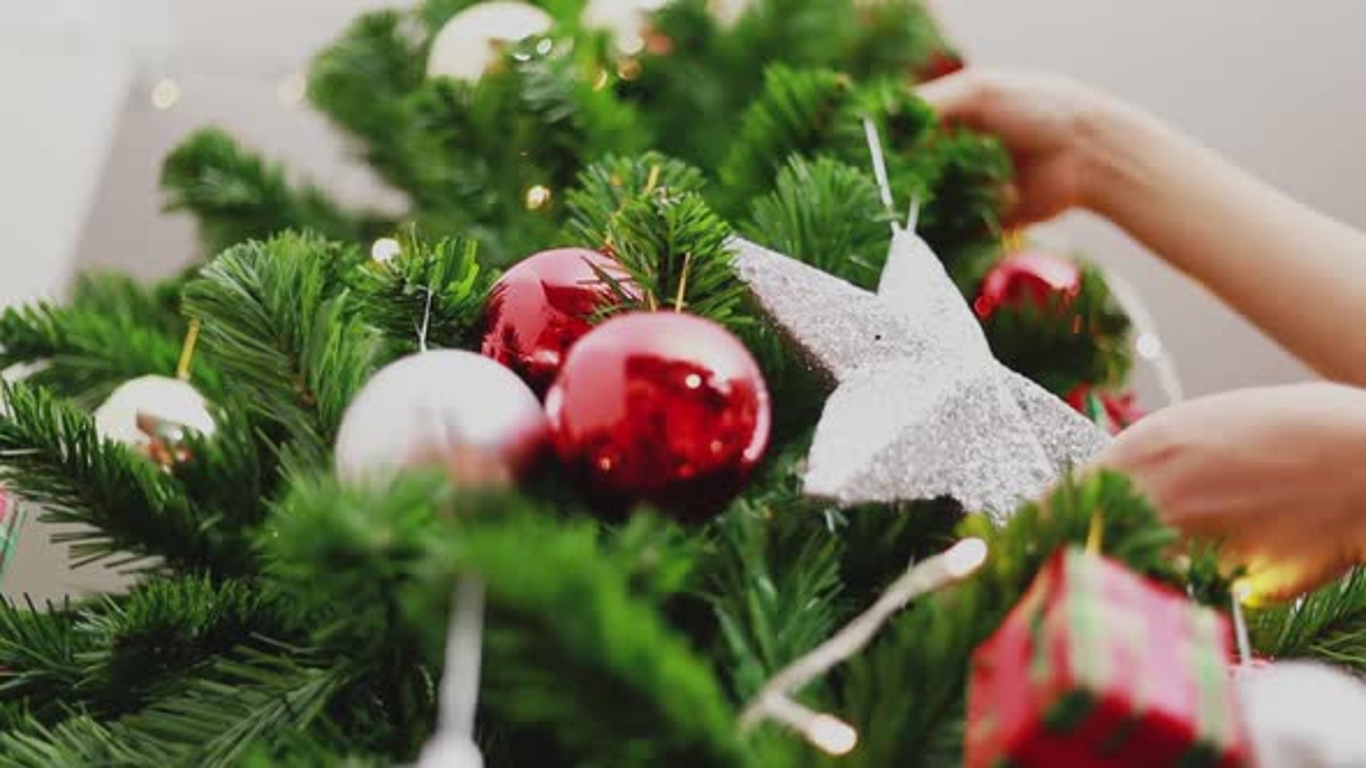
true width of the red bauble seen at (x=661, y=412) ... 7 centimeters
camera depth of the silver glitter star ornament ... 61 centimeters
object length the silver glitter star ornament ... 14 centimeters
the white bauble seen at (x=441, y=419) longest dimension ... 6 centimeters
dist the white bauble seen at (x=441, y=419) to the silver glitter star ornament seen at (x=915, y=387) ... 17 centimeters
